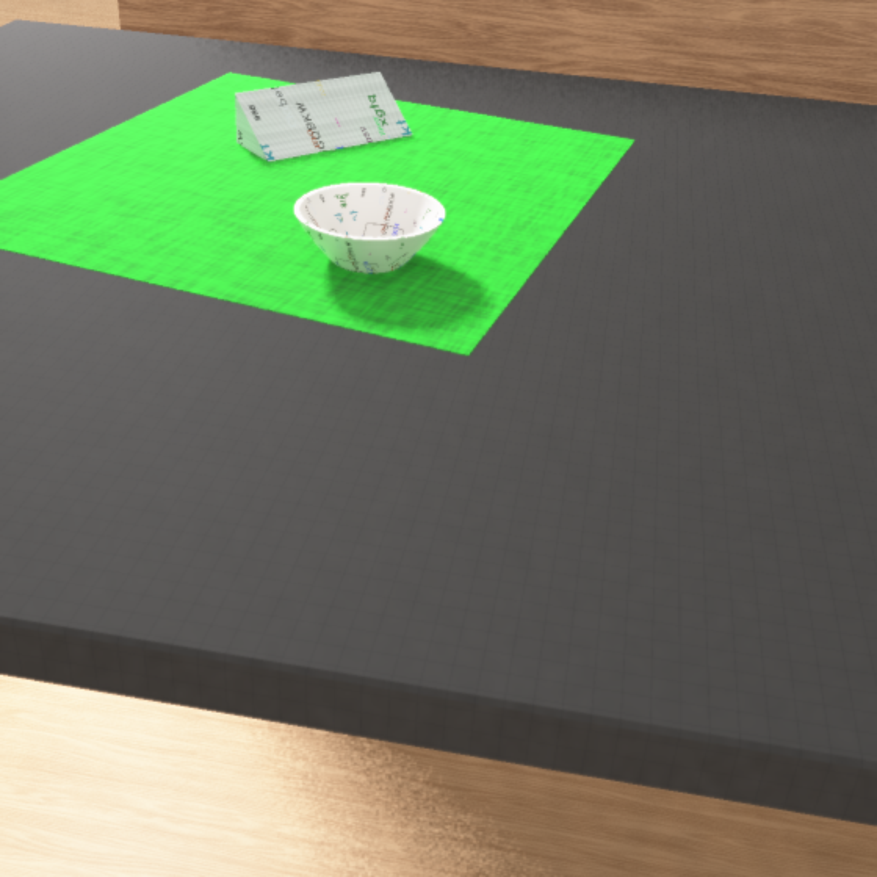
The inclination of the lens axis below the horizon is 33 degrees.
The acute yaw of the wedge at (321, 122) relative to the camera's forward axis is 51 degrees.
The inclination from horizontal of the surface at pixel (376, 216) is 52 degrees.
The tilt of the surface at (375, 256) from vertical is 36 degrees.
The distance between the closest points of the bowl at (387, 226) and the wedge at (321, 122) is 14cm.
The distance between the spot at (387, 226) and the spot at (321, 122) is 19cm.
